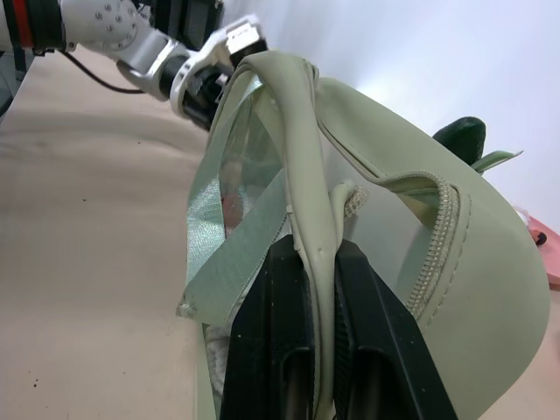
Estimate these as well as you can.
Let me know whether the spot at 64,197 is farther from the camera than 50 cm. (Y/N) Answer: N
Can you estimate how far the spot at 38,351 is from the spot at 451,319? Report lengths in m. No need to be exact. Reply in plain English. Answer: Straight-line distance, the spot at 451,319 to the spot at 38,351: 0.20 m.
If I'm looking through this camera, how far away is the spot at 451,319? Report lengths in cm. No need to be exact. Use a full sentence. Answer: The distance between the lens and the spot at 451,319 is 8 cm.
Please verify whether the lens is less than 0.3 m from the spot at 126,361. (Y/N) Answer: Y
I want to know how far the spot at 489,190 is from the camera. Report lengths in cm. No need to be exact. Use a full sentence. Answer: The spot at 489,190 sits 10 cm from the camera.
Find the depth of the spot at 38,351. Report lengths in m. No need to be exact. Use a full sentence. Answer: From the lens, the spot at 38,351 is about 0.18 m away.
